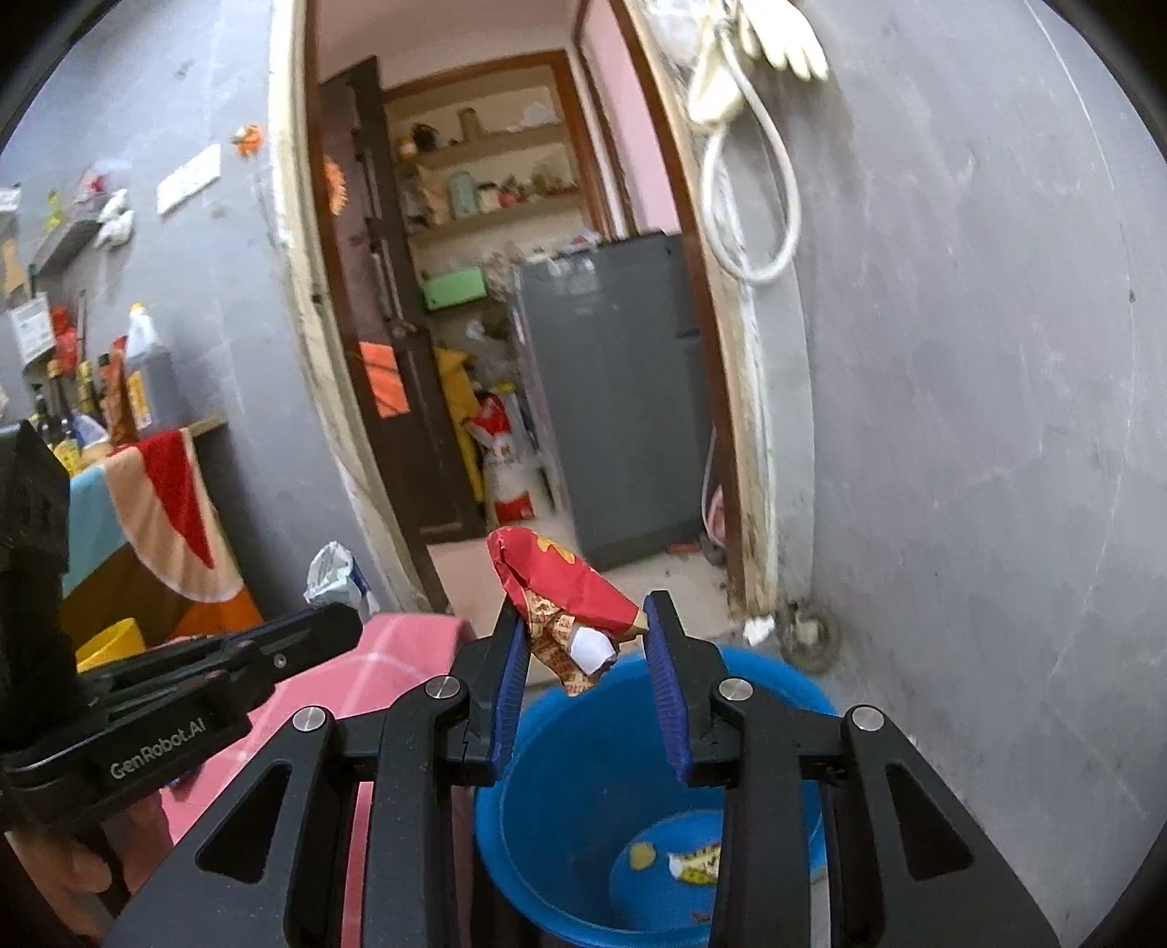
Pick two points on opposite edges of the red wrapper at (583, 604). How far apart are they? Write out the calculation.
Physical size ≈ 4.1 cm
Opposite edges: (490, 552), (635, 634)
Size in the image = √((635 − 490)² + (634 − 552)²) = 167 px
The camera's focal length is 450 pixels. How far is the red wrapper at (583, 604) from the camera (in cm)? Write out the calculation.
Depth = focal length × physical size / size in the image = 450 × 4.1 / 167 = 11.0 cm
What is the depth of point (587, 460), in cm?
107.7
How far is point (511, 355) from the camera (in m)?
1.529
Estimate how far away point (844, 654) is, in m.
0.710
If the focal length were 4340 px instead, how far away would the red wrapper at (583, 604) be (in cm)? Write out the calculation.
Depth = focal length × physical size / size in the image = 4340 × 4.1 / 167 = 106.6 cm
